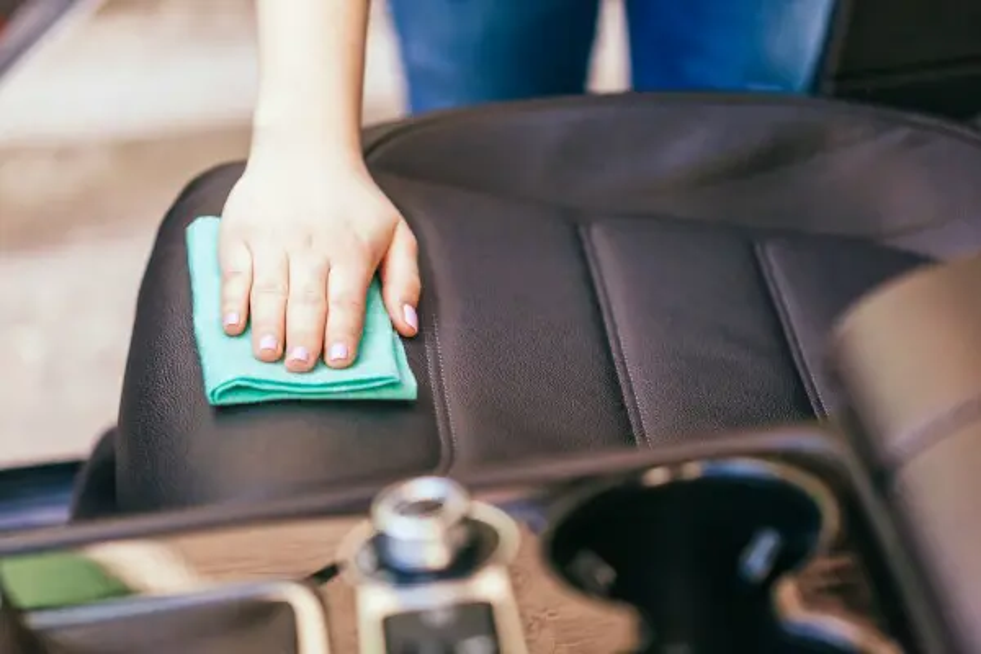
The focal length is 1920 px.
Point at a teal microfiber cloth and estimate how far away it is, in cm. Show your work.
Location: (275, 376)
Edge pixels: (193, 311), (414, 398)
Span in pixels = sqrt((414 - 193)^2 + (398 - 311)^2) = 238 px
Actual span: about 16.5 cm
Distance from the camera = focal length * actual span / span in pixels = 1920 * 16.5 / 238 = 133.1 cm
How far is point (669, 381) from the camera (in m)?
1.41
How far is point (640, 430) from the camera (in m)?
1.38
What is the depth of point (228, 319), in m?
1.36
